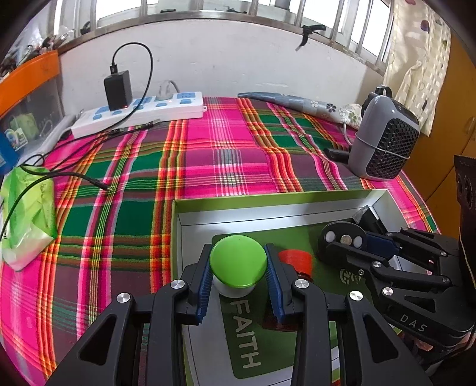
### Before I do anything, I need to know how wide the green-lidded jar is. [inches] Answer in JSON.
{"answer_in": 1.3}

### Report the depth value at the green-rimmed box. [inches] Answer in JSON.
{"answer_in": 5.6}

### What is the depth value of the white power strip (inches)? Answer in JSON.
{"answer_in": 9.4}

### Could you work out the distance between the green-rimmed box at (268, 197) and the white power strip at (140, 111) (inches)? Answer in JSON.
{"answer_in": 9.8}

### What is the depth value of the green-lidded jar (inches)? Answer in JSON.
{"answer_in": 3.9}

